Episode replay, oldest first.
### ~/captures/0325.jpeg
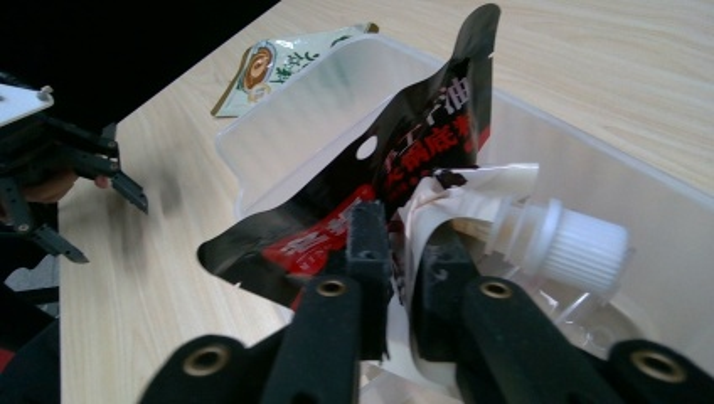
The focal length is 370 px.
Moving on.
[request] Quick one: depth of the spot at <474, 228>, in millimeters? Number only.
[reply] 90
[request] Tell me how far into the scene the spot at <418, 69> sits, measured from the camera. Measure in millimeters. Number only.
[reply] 212
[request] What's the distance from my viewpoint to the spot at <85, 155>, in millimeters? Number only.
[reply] 324
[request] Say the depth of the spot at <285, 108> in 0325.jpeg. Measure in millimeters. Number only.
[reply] 248
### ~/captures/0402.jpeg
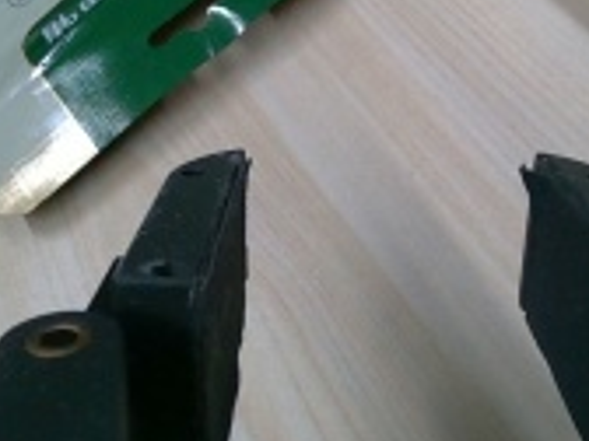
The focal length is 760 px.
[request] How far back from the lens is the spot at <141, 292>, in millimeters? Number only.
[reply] 73
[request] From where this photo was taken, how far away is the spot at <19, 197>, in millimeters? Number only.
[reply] 187
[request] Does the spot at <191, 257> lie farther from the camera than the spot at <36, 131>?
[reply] no
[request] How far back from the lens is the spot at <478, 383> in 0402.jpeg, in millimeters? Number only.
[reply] 142
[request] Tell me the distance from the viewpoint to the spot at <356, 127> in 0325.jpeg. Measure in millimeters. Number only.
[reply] 256
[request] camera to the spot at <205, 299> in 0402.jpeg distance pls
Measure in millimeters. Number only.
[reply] 75
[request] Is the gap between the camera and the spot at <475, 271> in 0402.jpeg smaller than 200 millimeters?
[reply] yes
